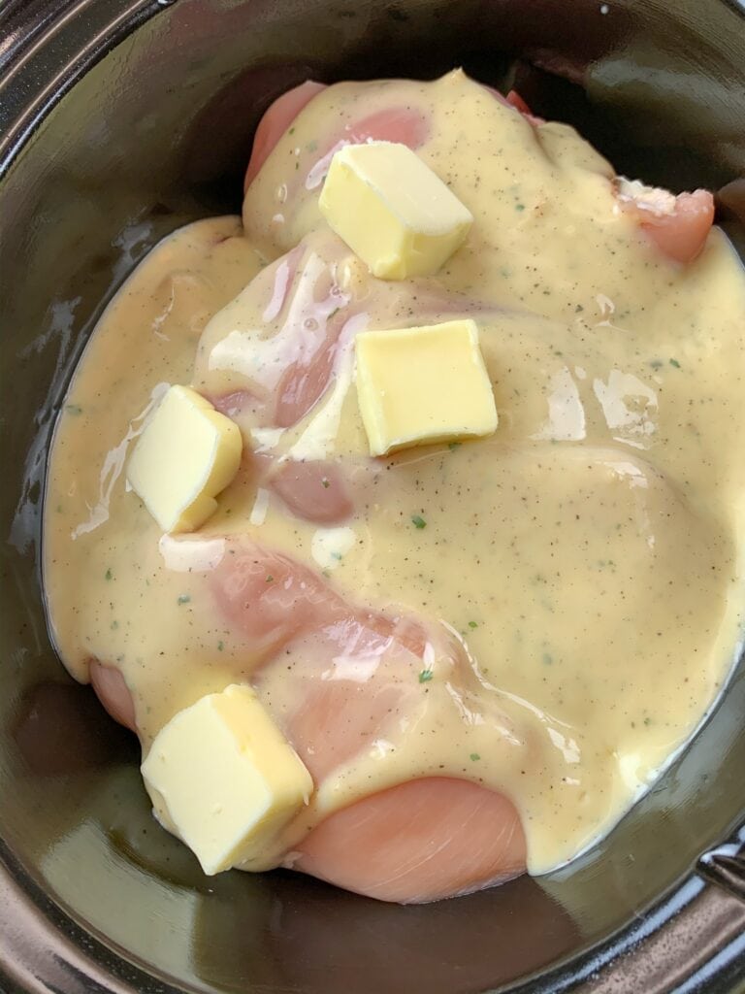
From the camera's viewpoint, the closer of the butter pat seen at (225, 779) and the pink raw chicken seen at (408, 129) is the butter pat.
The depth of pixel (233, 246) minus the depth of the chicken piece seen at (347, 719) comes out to 6.8 cm.
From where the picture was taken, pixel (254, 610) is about 34.3 cm away.
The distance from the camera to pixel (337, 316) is 35.7 cm.
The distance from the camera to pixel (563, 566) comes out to 34.0 cm.
